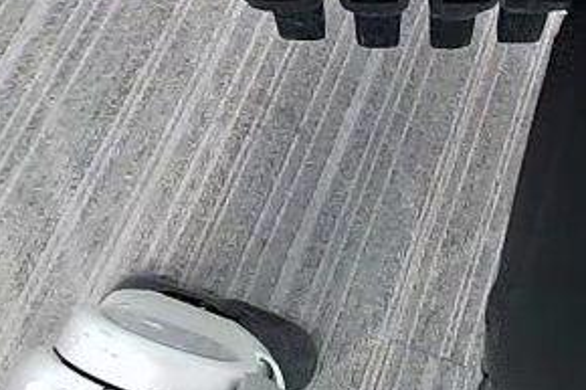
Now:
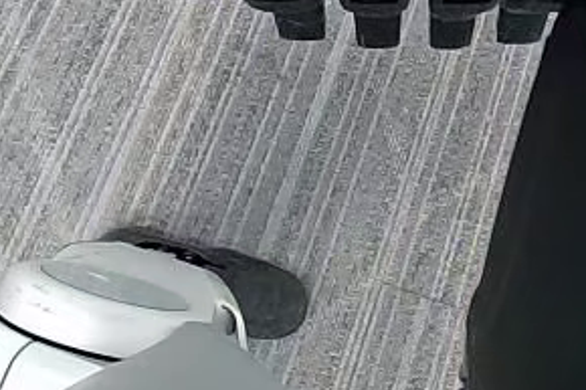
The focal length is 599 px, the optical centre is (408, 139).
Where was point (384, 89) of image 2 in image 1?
[399, 146]
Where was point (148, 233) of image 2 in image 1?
[163, 282]
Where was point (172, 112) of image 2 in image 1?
[192, 162]
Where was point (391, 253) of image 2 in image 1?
[401, 310]
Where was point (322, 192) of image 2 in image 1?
[335, 246]
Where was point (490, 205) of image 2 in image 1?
[499, 263]
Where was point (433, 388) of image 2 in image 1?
out of view
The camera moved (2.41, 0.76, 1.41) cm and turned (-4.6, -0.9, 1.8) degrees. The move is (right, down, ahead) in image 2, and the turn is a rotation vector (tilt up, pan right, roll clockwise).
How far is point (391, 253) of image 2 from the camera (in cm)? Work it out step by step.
Same point in image 1: (401, 310)
Lens distortion: small
With the camera's turn undone = (401, 310) rotated by (4.6, 0.9, -1.8) degrees = (415, 259)
Disparity in x = 415 − 391 = 24 px
Pixels from centre = 415 − 408 = 7 px
Depth = (focal length × move right − pixels from centre × move ahead) ÷ disparity = (599 × 2.41 − 7 × 1.41) ÷ 24 = (1443.59 − 9.87) ÷ 24 = 1433.72 ÷ 24 = 59.7 cm
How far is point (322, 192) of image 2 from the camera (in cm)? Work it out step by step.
Same point in image 1: (335, 246)
Lens distortion: small
With the camera's turn undone = (335, 246) rotated by (4.6, 0.9, -1.8) degrees = (348, 199)
Disparity in x = 348 − 322 = 26 px
Pixels from centre = 348 − 408 = -60 px
Depth = (focal length × move right − pixels from centre × move ahead) ÷ disparity = (599 × 2.41 − (-60) × 1.41) ÷ 26 = (1443.59 − (-84.6)) ÷ 26 = 1528.19 ÷ 26 = 58.8 cm
